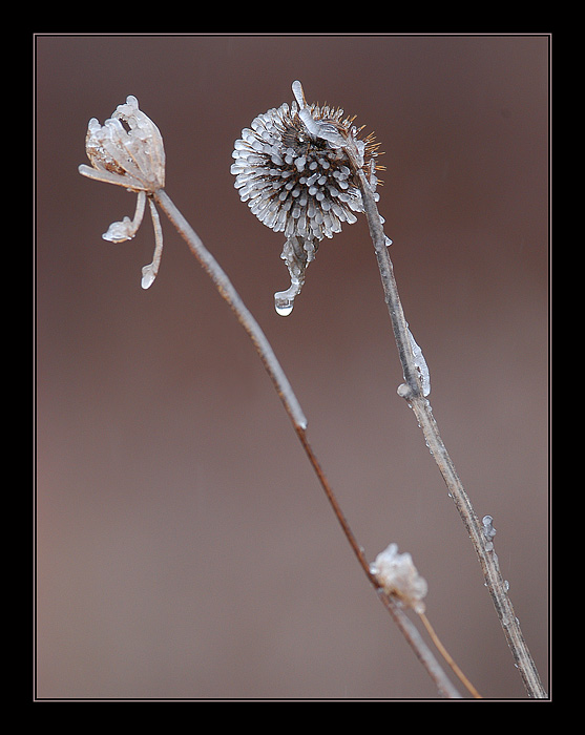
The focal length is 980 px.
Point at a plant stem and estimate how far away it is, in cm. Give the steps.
Location: (440, 449)
Opposite edges: (348, 151), (537, 697)
Span in pixels = sqrt((537 - 348)**2 + (697 - 151)**2) = 578 px
Real span ~ 9.4 cm
Distance = focal length * real span / span in pixels = 980 * 9.4 / 578 = 15.9 cm
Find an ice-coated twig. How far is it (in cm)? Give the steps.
Location: (247, 323)
Opposite edges: (96, 122), (457, 697)
Span in pixels = sqrt((457 - 96)**2 + (697 - 122)**2) = 679 px
Real span ~ 10.0 cm
Distance = focal length * real span / span in pixels = 980 * 10.0 / 679 = 14.4 cm
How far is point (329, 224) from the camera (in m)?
0.173
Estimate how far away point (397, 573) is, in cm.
13.1
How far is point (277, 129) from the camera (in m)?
0.172
